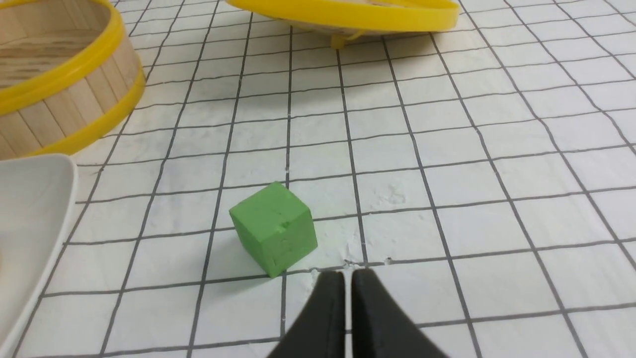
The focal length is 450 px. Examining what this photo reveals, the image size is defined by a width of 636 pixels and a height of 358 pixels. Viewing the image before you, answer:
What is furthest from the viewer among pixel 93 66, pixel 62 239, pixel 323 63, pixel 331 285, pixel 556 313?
pixel 323 63

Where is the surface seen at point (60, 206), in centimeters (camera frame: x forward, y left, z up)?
(30.7, 18.1, -1.3)

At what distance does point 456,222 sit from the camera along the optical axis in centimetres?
28.4

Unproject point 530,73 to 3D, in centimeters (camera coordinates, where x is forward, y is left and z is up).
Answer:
(40.0, -17.9, 10.1)

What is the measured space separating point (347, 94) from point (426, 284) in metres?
0.21

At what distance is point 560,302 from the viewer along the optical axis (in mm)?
237

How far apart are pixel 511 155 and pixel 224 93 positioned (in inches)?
10.29

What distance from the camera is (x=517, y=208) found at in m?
0.29

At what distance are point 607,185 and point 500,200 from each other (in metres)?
0.07

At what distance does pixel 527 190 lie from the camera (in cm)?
29.7

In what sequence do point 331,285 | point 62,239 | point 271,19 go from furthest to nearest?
point 271,19
point 62,239
point 331,285

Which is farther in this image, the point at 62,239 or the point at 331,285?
the point at 62,239

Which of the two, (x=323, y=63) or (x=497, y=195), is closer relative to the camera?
(x=497, y=195)

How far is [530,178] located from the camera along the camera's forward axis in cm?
30.5

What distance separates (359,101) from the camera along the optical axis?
39.5 centimetres

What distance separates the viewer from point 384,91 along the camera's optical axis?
1.324 feet

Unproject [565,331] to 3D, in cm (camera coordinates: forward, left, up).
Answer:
(22.5, -11.8, -7.2)

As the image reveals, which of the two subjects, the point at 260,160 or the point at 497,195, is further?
the point at 260,160

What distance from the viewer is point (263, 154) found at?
1.160ft

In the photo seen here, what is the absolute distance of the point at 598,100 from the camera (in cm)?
36.0

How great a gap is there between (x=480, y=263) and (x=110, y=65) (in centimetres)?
33.7

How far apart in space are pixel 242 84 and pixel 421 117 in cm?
18.0

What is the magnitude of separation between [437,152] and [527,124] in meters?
0.08
